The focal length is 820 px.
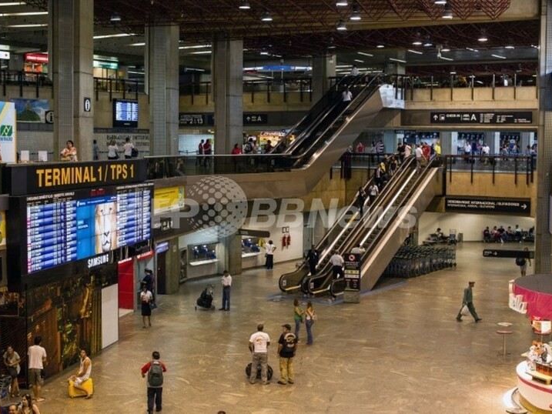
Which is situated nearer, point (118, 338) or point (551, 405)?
point (551, 405)

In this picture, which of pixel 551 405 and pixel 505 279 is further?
pixel 505 279

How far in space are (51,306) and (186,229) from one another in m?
7.47

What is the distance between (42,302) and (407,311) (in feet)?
37.8

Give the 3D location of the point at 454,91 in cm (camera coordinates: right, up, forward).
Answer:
(837, 543, 3843)

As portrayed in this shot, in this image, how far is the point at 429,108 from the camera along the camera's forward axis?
127 ft

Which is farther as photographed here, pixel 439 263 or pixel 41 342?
pixel 439 263

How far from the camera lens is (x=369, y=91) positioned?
36.2 metres

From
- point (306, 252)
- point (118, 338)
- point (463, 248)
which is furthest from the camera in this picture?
point (463, 248)

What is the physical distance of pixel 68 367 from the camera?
17924 mm

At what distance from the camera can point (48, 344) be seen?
675 inches

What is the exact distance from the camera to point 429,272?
3296cm

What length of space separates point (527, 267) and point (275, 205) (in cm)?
1149

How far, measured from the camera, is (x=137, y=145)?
37728 millimetres

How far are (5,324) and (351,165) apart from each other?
907 inches

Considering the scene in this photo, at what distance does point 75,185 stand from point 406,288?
48.9 feet

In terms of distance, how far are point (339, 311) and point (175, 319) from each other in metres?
4.89

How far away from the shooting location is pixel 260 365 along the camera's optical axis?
55.0 feet

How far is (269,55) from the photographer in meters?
46.2

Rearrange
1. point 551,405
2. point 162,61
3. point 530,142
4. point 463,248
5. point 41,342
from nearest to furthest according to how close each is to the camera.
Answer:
point 551,405 → point 41,342 → point 162,61 → point 463,248 → point 530,142

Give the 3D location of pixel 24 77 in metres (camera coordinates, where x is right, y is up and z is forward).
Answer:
(-9.50, 4.89, 30.70)

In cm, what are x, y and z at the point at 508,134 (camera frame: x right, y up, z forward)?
(1824, 571, 6438)

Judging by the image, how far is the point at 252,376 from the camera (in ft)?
54.8
